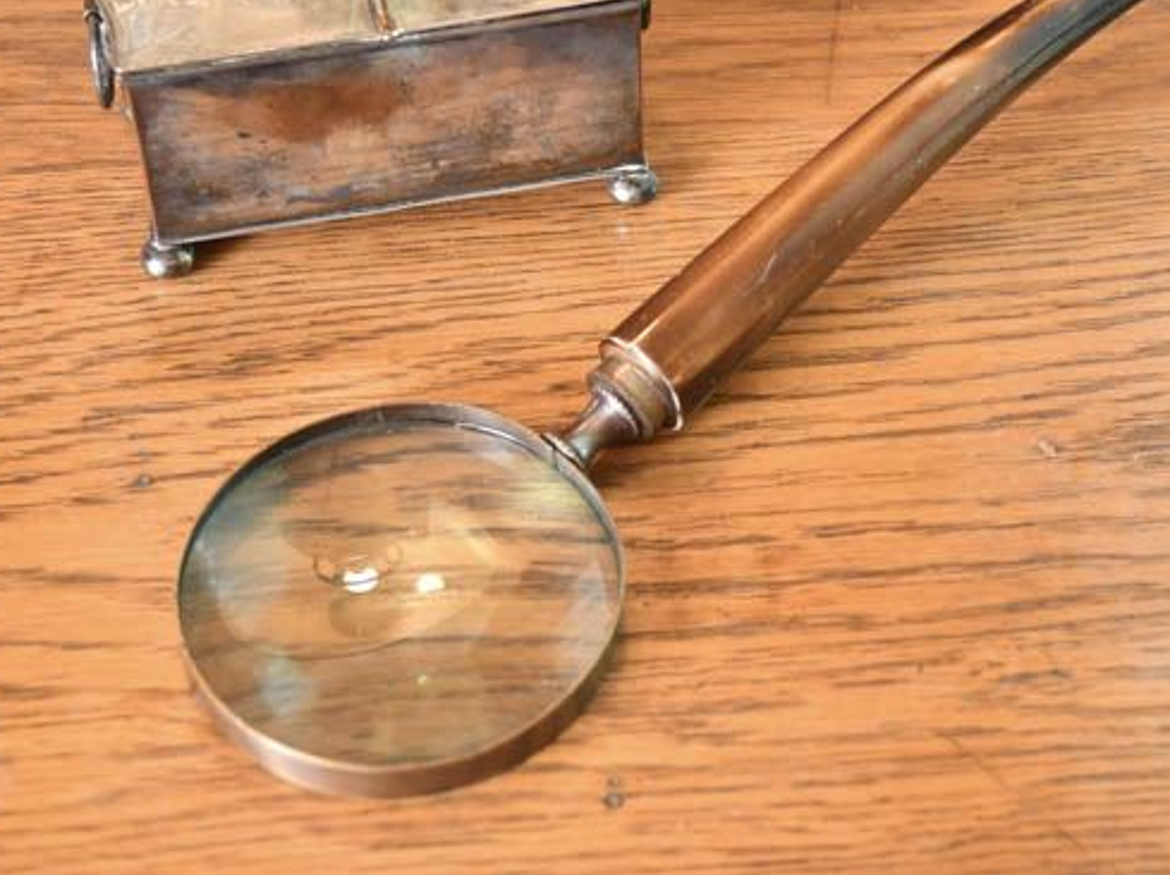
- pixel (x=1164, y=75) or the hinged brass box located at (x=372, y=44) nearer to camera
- the hinged brass box located at (x=372, y=44)
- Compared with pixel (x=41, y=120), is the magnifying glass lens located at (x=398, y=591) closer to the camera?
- yes
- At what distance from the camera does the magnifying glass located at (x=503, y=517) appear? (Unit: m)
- approx. 0.719 m
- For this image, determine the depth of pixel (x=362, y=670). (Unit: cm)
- approx. 69.0 cm
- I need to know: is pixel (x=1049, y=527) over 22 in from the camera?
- yes
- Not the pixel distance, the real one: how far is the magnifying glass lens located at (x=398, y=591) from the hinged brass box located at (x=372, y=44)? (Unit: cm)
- approx. 13.4 cm
